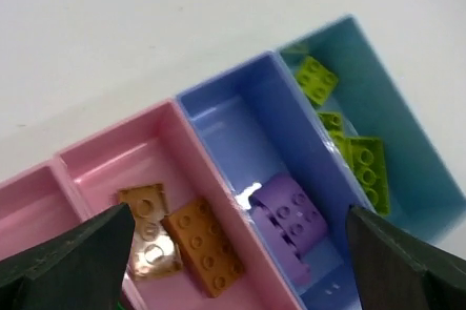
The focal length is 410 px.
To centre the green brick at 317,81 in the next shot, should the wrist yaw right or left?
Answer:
right
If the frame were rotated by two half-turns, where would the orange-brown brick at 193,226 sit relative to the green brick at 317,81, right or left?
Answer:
left
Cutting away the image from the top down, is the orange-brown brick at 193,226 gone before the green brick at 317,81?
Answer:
no
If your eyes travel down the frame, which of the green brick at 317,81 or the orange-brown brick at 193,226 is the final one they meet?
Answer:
the orange-brown brick
